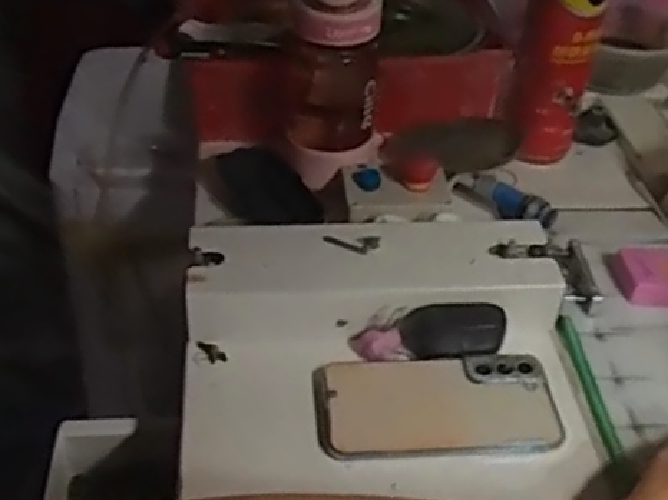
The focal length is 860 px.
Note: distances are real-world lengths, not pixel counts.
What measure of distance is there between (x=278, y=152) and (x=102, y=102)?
0.266 metres

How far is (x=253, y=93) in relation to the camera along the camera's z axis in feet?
2.358

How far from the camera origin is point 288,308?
572 mm

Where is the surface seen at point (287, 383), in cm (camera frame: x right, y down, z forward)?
(-3.2, 9.1, 58.9)

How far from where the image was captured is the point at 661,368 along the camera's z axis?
1.885 feet

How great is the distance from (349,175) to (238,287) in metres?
0.155

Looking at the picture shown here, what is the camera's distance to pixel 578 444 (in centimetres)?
52.9

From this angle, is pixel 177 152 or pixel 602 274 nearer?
pixel 602 274

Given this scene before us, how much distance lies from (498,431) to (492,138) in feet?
1.043

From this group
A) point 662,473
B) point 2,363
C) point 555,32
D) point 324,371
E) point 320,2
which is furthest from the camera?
point 2,363

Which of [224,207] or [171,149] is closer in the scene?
[224,207]

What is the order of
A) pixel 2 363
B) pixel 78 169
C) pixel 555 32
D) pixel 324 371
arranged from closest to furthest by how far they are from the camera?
pixel 324 371 → pixel 555 32 → pixel 78 169 → pixel 2 363

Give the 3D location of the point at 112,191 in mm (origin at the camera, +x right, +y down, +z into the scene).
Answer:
(-214, -57, 827)

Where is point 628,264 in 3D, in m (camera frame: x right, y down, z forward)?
(0.209, 0.010, 0.612)

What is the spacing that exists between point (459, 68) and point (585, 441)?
13.71 inches

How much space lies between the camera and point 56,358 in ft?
5.343

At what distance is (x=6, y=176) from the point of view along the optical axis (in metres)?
1.158

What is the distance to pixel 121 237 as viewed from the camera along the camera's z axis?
33.25 inches

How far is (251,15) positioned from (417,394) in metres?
0.428

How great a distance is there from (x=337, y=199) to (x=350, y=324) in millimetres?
152

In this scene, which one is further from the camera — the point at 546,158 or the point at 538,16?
the point at 546,158

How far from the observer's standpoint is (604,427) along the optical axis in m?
0.537

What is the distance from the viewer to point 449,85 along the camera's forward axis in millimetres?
751
